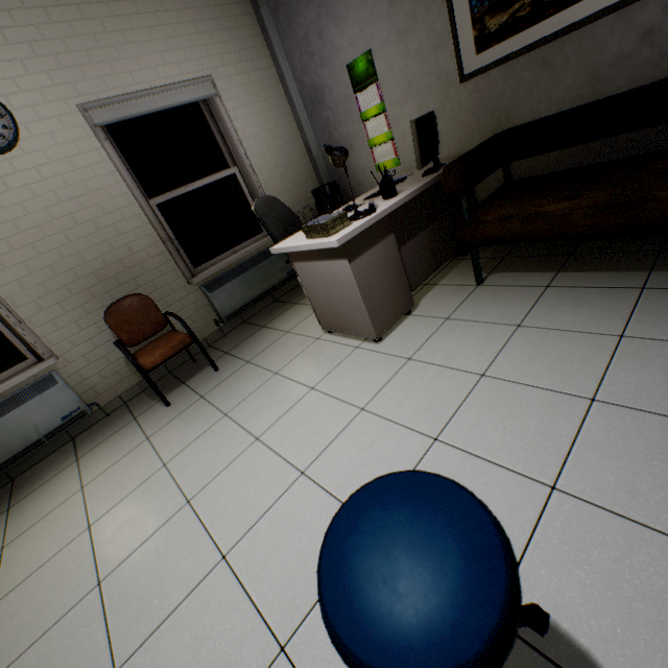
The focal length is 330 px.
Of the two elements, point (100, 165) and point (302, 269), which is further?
point (100, 165)

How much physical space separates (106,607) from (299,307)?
9.37 ft

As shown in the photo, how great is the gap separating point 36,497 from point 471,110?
4659mm

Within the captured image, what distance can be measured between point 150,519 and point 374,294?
195 centimetres

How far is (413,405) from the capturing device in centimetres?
187

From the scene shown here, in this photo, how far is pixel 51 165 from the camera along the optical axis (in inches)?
111

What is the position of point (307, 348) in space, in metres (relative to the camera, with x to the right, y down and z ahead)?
(-0.23, 0.12, 2.92)

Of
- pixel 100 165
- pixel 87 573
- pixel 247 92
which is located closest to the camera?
pixel 87 573

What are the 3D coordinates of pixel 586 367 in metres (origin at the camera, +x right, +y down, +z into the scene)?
(1.24, 0.17, 1.65)

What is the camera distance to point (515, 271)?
2.69m

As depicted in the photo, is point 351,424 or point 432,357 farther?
point 432,357

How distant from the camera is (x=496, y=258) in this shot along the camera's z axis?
301 centimetres

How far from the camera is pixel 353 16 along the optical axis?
120 inches

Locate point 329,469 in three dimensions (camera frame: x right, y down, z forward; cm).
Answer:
(-2, 69, 171)

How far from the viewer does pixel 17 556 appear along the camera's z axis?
6.70 feet

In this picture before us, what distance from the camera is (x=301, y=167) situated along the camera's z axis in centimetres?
437

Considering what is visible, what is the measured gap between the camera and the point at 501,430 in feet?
5.03

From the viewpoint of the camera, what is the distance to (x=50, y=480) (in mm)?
2656

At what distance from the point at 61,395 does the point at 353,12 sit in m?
4.32

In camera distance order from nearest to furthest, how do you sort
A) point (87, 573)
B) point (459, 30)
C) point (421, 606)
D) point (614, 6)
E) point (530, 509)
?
point (421, 606) → point (530, 509) → point (87, 573) → point (614, 6) → point (459, 30)

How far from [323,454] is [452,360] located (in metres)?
0.97

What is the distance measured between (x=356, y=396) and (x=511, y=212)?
161cm
